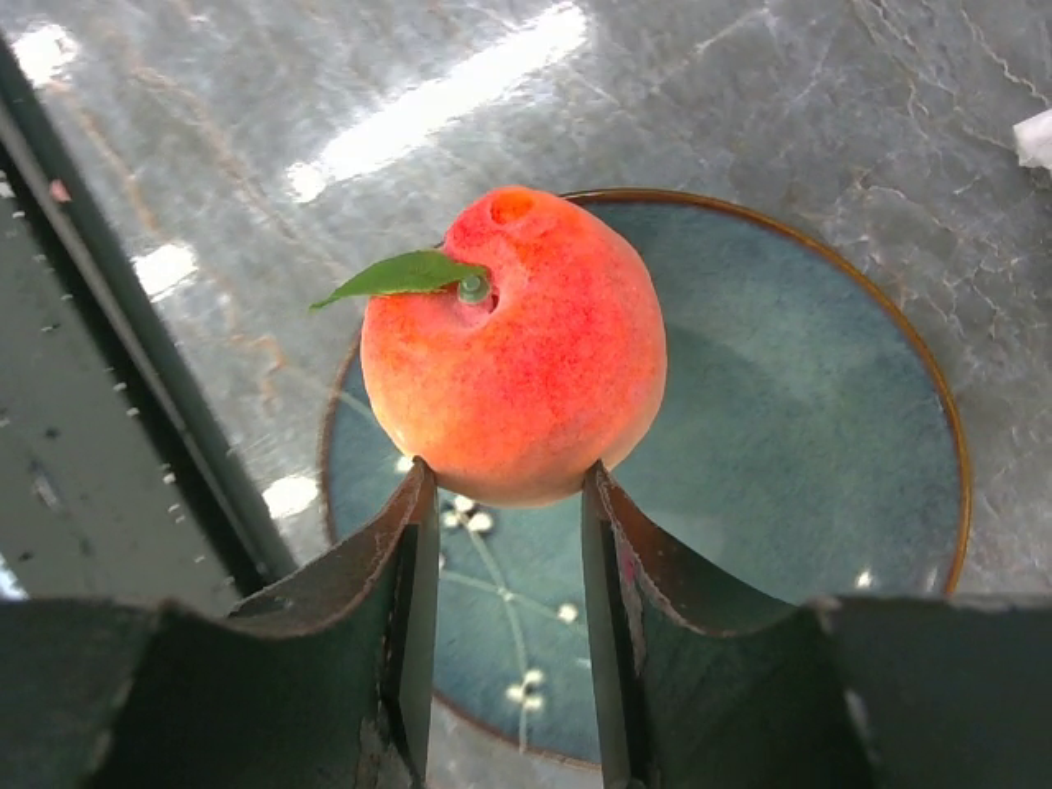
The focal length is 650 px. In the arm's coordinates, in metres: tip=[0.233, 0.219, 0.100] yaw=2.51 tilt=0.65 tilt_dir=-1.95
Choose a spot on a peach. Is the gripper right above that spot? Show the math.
Peach: at (520, 387)
Where the gripper would land: (514, 485)
Error right in the image ≈ 0.004 m
Error up in the image ≈ 0.027 m
Image right, in the arm's axes = (cos(yaw), sin(yaw)) = (cos(2.51), sin(2.51)) = (-0.807, 0.590)
Image up, in the arm's axes = (-sin(yaw), cos(yaw)) = (-0.590, -0.807)
Move = error right × image right + error up × image up = 0.004 × (-0.807, 0.590) + 0.027 × (-0.590, -0.807) = (-0.019, -0.019) m
Goal = tip + move = (0.233, 0.219) + (-0.019, -0.019) = (0.214, 0.200) m
Length of the move = √((-0.019)² + (-0.019)²) = 0.027 m
Lined up (within 0.02 m)? 0.027 ≥ 0.02, so no
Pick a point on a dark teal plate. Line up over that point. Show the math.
Dark teal plate: at (801, 459)
Where the gripper would land: (514, 485)
Error right in the image ≈ 0.081 m
Error up in the image ≈ -0.015 m (as if seen from straight overhead; perspective puts the point's pixel above the landing spot)
Image right, in the arm's axes = (cos(yaw), sin(yaw)) = (cos(2.51), sin(2.51)) = (-0.807, 0.590)
Image up, in the arm's axes = (-sin(yaw), cos(yaw)) = (-0.590, -0.807)
Move = error right × image right + error up × image up = 0.081 × (-0.807, 0.590) + (-0.015) × (-0.590, -0.807) = (-0.057, 0.060) m
Goal = tip + move = (0.233, 0.219) + (-0.057, 0.060) = (0.176, 0.279) m
Length of the move = √((-0.057)² + 0.060²) = 0.083 m
Lined up to begin with (within 0.02 m)? 0.083 ≥ 0.02, so no
